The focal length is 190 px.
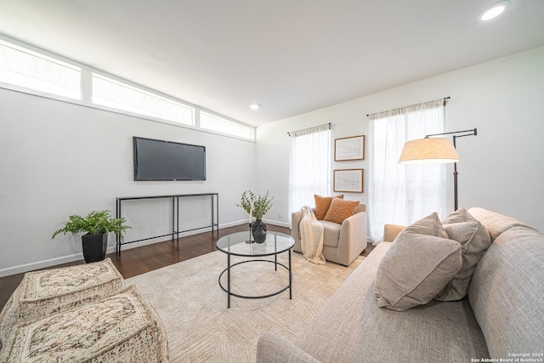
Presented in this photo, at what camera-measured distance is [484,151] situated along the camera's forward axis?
2453 mm

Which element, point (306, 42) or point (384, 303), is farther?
point (306, 42)

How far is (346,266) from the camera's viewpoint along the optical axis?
241 cm

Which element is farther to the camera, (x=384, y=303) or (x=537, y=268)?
(x=384, y=303)

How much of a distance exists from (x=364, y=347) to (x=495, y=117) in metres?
3.28

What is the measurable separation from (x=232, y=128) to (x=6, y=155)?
346cm

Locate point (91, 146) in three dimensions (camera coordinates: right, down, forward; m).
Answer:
(-2.59, -0.50, 2.75)

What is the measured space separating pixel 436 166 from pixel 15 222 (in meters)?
5.46

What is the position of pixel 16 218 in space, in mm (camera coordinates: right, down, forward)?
(-3012, 441, 2256)

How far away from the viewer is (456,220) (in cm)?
119

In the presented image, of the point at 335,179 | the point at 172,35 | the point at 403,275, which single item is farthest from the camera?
the point at 335,179

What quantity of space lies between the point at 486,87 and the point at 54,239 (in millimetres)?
5890

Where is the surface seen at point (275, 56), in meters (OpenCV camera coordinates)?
(0.05, -1.55, 2.38)

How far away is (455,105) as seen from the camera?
2633 mm

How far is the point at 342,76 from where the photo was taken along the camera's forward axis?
278 centimetres

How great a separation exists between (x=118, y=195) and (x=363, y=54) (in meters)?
3.98

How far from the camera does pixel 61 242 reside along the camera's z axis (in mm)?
2539

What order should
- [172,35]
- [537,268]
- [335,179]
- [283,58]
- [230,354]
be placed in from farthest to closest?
[335,179]
[283,58]
[172,35]
[230,354]
[537,268]

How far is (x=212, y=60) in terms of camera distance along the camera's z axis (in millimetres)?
2459

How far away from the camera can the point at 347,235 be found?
238 centimetres

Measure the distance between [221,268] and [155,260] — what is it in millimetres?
997

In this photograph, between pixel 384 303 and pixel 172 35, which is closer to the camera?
pixel 384 303

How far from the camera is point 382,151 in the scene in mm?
3184
